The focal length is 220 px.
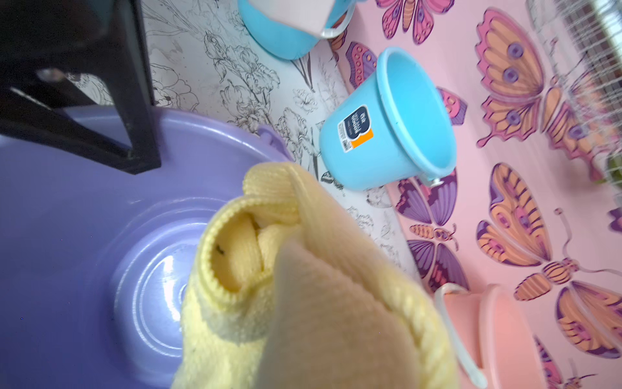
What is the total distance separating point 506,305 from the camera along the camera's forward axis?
0.37 m

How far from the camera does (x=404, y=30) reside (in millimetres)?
488

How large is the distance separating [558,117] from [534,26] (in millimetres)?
143

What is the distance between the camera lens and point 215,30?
381mm

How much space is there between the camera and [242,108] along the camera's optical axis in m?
0.37

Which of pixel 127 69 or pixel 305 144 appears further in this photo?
pixel 305 144

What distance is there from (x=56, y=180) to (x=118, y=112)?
6.9cm

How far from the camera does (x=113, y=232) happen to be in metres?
0.16

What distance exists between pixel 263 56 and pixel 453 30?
0.38m

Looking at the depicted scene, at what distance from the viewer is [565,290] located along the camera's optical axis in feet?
1.31

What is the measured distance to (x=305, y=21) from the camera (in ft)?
0.27

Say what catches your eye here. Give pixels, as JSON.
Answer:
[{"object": "bunched cloth", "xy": [242, 263]}]

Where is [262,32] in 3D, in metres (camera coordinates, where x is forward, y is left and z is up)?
(0.403, 0.080, 0.273)

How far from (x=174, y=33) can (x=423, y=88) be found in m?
0.43

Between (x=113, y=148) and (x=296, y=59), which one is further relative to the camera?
(x=296, y=59)

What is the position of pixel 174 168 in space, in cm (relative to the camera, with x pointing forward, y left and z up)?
(13.7, 8.2, 1.3)

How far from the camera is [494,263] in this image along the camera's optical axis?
46.5 cm

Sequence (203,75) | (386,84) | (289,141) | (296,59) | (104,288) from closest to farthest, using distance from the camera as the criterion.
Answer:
1. (104,288)
2. (386,84)
3. (203,75)
4. (289,141)
5. (296,59)
